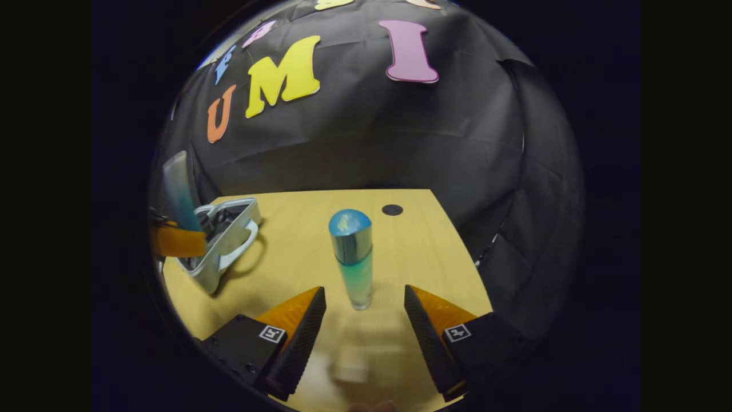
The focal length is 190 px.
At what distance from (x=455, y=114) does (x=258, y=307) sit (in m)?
0.815

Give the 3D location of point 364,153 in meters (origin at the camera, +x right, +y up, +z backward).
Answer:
(0.011, 0.274, -0.601)

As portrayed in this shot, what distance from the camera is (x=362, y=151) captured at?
59.9 centimetres

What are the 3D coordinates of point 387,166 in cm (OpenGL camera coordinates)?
(9.0, 22.6, -62.0)

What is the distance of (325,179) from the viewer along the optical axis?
0.675 meters

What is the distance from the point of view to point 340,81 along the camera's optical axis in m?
0.442

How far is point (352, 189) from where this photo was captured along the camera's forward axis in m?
0.688

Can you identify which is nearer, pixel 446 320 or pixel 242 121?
pixel 446 320

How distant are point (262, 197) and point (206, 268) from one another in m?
0.504

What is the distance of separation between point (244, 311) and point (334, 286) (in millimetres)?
184

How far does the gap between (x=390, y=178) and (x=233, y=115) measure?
760 mm

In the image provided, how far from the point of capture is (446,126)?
516 mm

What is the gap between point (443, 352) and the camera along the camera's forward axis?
6.2 centimetres

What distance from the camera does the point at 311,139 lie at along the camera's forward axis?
0.590 metres

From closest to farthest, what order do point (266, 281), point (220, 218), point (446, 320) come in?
point (446, 320) < point (266, 281) < point (220, 218)

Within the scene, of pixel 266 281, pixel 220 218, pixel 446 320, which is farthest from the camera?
pixel 220 218

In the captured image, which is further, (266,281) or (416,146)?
(416,146)

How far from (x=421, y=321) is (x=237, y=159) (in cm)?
90.2

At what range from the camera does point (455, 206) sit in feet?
2.216

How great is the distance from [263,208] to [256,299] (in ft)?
1.416

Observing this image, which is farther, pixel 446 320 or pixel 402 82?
pixel 402 82

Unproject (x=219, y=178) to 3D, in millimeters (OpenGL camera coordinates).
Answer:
(-712, 256, -719)

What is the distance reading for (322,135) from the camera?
1.895ft
